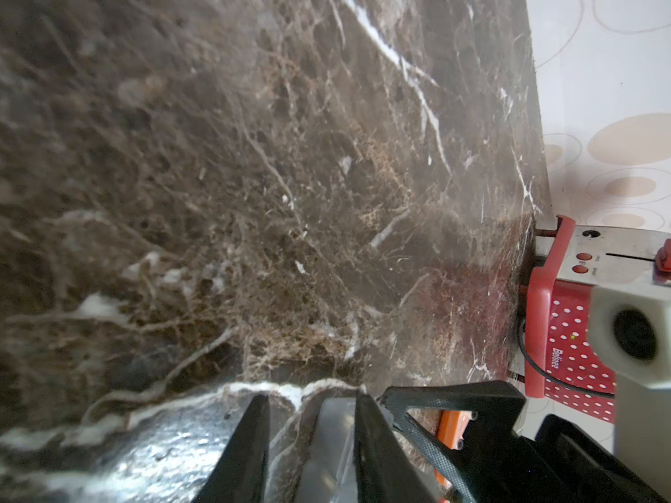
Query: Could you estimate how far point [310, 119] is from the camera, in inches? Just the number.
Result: 4
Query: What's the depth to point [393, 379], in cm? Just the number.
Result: 20
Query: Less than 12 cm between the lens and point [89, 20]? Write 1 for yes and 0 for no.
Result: 1
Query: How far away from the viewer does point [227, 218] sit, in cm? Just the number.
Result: 9
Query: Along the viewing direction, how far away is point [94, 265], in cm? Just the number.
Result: 7
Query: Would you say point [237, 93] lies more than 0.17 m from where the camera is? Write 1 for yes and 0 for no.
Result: 0
